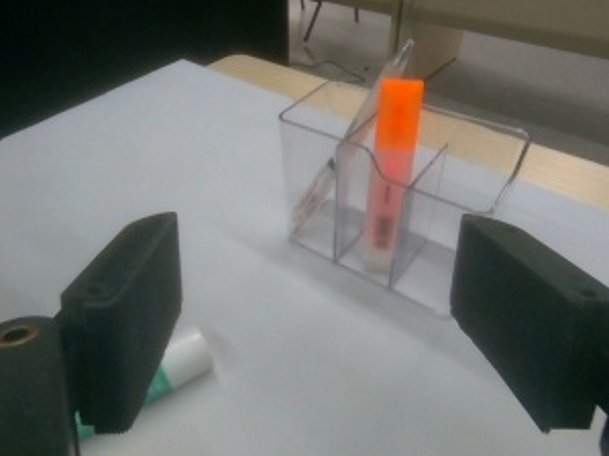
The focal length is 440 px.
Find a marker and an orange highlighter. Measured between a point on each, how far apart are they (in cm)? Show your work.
Marker: pixel (186, 363), depth ≈ 23.3 cm
Orange highlighter: pixel (402, 94), depth ≈ 25.3 cm
Gap across the image ≈ 19.0 cm
Depth gap = 25.3 - 23.3 = 2.0 cm
Straight-line distance = sqrt(gap across the image^2 + depth gap^2) = sqrt(19.0^2 + 2.0^2) = 19.1 cm
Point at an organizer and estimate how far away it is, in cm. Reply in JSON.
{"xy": [469, 151], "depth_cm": 25.3}
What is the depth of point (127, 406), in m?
0.070
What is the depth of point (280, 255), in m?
0.316
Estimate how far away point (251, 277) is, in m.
0.301
